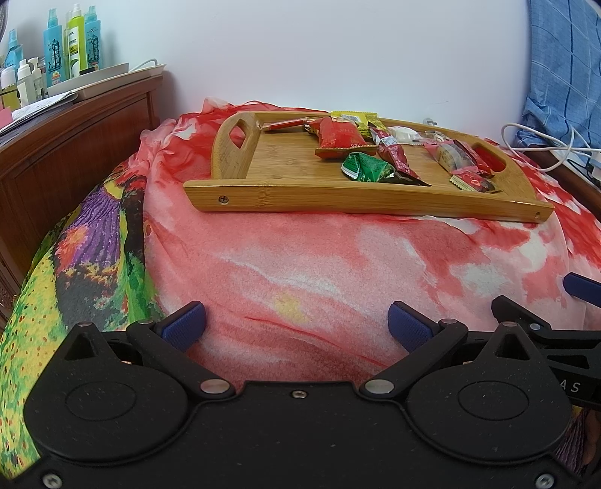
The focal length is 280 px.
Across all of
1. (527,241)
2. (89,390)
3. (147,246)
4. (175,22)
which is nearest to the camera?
(89,390)

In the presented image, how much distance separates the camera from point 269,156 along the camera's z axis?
294 millimetres

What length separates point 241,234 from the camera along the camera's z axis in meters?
0.203

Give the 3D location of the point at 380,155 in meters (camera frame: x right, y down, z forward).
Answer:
(0.095, -0.095, 0.308)

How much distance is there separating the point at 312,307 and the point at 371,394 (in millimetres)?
99

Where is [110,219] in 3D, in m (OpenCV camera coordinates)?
(-0.176, -0.016, 0.220)

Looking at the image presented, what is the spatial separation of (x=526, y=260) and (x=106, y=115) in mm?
561

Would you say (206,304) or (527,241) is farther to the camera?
(527,241)

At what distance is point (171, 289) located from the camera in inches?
6.44

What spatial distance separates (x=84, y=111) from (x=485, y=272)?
1.559 feet

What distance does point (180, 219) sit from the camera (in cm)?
21.9

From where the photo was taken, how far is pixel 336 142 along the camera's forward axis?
274mm

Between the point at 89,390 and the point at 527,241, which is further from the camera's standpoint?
the point at 527,241

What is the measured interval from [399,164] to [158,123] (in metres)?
0.513

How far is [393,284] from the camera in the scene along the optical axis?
0.556 feet

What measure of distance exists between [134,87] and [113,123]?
8.3cm

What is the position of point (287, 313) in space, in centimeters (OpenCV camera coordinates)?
(-0.6, 4.2, 15.2)

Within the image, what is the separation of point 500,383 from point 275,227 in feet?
0.586

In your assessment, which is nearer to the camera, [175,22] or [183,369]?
[183,369]

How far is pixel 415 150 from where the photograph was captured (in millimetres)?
342

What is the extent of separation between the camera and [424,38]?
48.5 centimetres

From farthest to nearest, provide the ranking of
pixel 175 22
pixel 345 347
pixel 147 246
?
pixel 175 22, pixel 147 246, pixel 345 347

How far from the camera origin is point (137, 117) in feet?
1.411
